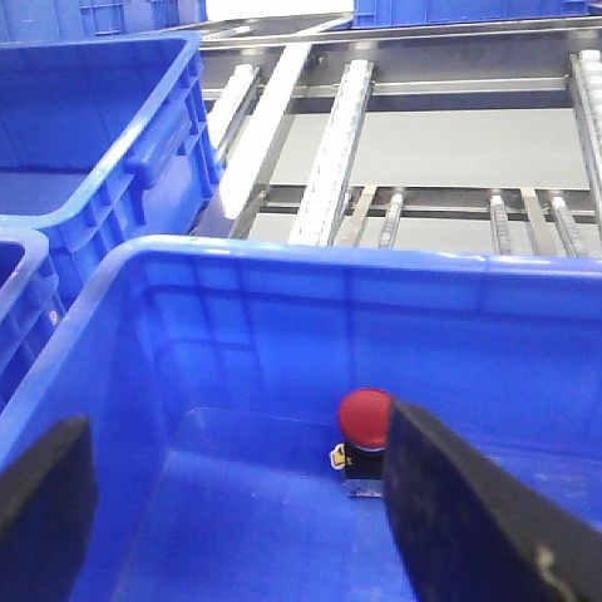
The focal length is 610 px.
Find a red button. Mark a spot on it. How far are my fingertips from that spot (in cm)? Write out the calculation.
Where the fingertips would meet: at (237, 455), depth ≈ 11.7 cm
Red button: at (364, 408), depth ≈ 34.9 cm
Ahead = object depth - fingertip depth = 34.9 - 11.7 = 23.2 cm
Right of the fingertips ≈ 7.3 cm
Down from the fingertips ≈ 3.6 cm
Straight-line distance = √(ahead² + right² + down²) = √(23.2² + 7.3² + 3.6²) = 24.6 cm
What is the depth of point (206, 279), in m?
0.363
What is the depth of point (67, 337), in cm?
31.5
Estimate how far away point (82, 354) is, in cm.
32.1
